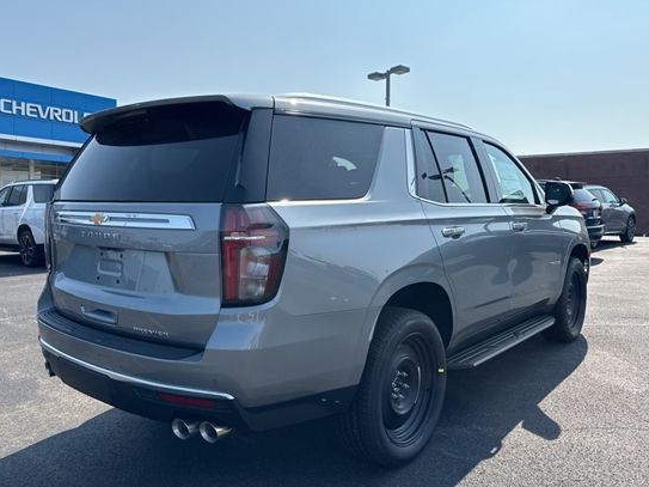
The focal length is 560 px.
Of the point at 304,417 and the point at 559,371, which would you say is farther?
the point at 559,371

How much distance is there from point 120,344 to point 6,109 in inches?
1174

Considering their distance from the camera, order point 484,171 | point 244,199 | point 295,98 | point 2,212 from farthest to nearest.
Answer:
point 2,212, point 484,171, point 295,98, point 244,199

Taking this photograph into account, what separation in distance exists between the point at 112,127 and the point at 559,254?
4.03m

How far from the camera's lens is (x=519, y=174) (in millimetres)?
4989

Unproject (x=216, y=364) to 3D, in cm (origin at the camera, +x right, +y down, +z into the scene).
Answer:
(-45, 51, 234)

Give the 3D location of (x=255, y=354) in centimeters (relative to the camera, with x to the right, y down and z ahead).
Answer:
(-29, 47, 235)

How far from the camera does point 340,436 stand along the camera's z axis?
2946 millimetres

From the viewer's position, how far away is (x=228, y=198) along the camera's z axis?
2.44 m

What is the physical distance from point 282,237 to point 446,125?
2053 millimetres

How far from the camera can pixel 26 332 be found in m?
6.08

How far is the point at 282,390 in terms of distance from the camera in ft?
8.13

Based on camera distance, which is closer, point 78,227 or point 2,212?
point 78,227

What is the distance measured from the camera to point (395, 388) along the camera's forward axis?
3.28 meters

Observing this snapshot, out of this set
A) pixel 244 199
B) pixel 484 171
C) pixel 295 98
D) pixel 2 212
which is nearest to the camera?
pixel 244 199

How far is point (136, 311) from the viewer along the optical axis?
2619mm

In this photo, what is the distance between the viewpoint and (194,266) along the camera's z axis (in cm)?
246

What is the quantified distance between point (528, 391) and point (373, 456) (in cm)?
193

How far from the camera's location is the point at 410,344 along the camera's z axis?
3286mm

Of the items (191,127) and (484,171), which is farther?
(484,171)

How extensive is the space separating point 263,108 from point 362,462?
198 cm

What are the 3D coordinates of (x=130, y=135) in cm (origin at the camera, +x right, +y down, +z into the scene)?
(-107, -59, 309)

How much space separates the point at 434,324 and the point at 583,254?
3.30 meters
